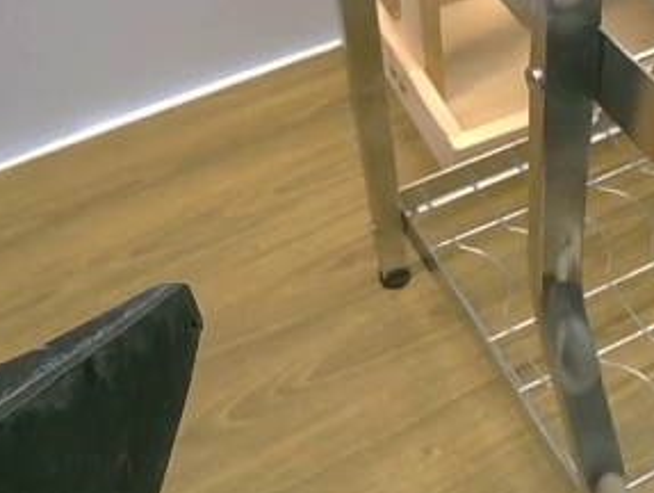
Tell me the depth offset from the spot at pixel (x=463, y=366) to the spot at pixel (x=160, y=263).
about 9.6 cm
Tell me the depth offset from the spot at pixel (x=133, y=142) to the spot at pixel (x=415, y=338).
about -16.5 cm
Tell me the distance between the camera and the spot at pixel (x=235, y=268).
about 69.5 cm
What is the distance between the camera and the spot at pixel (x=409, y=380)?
about 61.2 cm
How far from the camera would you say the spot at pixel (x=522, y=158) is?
about 65.6 cm
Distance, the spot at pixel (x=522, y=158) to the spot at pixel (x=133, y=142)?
about 34.0 cm
